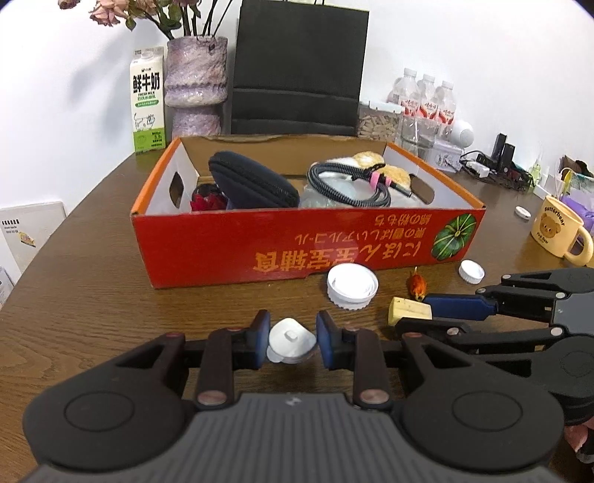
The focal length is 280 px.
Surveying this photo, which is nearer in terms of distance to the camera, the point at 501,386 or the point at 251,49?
the point at 501,386

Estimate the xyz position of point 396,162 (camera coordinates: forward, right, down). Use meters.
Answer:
(0.393, 0.156, -0.132)

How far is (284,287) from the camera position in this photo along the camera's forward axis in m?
0.227

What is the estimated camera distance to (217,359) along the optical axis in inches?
3.07

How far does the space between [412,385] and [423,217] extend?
17.9 centimetres

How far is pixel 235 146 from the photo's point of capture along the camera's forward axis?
370mm

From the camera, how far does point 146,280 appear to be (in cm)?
21.7

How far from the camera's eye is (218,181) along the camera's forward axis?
183mm

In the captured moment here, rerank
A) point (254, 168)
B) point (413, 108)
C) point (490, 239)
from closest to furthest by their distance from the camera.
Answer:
point (254, 168)
point (490, 239)
point (413, 108)

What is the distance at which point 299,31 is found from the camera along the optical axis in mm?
411

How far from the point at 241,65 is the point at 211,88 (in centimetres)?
7.4

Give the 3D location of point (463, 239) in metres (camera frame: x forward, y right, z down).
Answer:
(0.256, 0.179, -0.009)

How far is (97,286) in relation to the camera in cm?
20.3

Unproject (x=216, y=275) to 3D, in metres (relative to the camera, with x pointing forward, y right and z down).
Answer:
(0.212, -0.061, 0.021)

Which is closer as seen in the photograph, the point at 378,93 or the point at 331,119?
the point at 331,119

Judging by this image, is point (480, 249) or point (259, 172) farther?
point (480, 249)

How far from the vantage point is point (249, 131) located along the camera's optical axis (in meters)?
0.515

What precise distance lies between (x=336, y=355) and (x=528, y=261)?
38.2 centimetres

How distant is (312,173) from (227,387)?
23.6 cm

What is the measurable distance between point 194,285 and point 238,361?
137mm

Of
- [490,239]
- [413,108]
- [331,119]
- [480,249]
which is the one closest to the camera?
[480,249]

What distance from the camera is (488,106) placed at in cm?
61.4

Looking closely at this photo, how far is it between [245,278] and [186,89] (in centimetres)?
42.8
